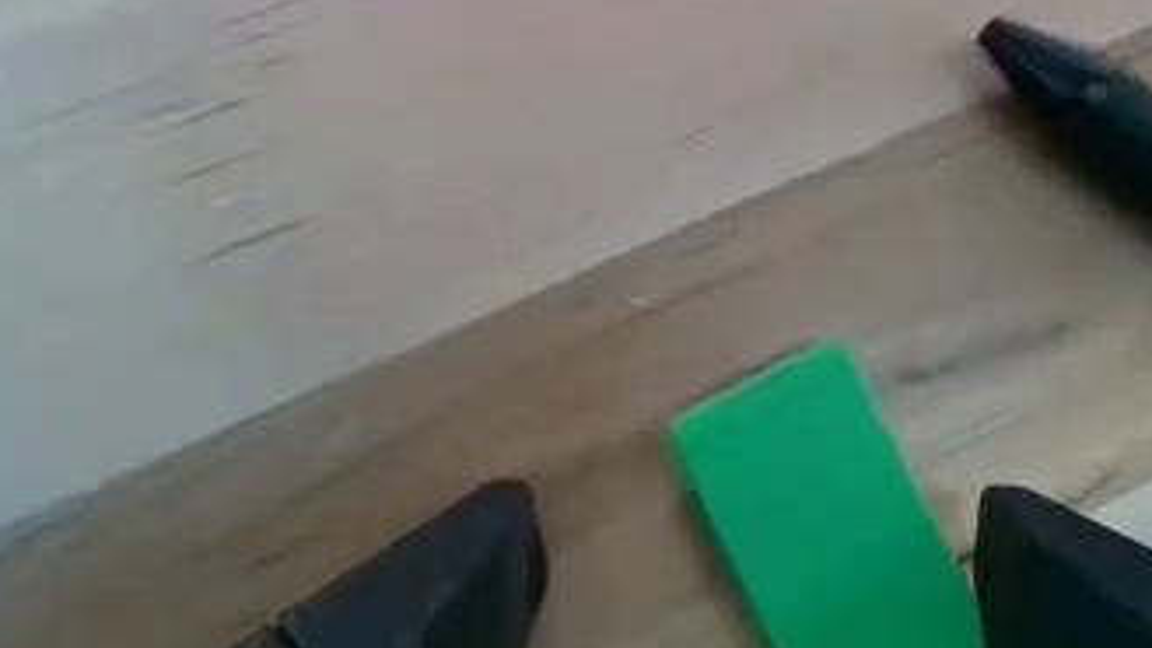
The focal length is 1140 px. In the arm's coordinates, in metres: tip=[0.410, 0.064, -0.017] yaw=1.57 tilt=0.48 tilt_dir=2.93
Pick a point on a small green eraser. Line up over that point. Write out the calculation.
Small green eraser: at (817, 523)
Where the gripper would land: (770, 544)
Error right in the picture ≈ 0.003 m
Error up in the picture ≈ 0.002 m
Picture right, in the arm's axes = (cos(yaw), sin(yaw)) = (cos(1.57), sin(1.57)) = (0.001, 1.000)
Picture up, in the arm's axes = (-sin(yaw), cos(yaw)) = (-1.000, 0.001)
Move = error right × picture right + error up × picture up = 0.003 × (0.001, 1.000) + 0.002 × (-1.000, 0.001) = (-0.002, 0.003) m
New position = tip + move = (0.410, 0.064) + (-0.002, 0.003) = (0.408, 0.067) m
Distance to move = √((-0.002)² + 0.003²) = 0.004 m
Lined up before moving (within 0.02 m)? 0.004 < 0.02, so yes
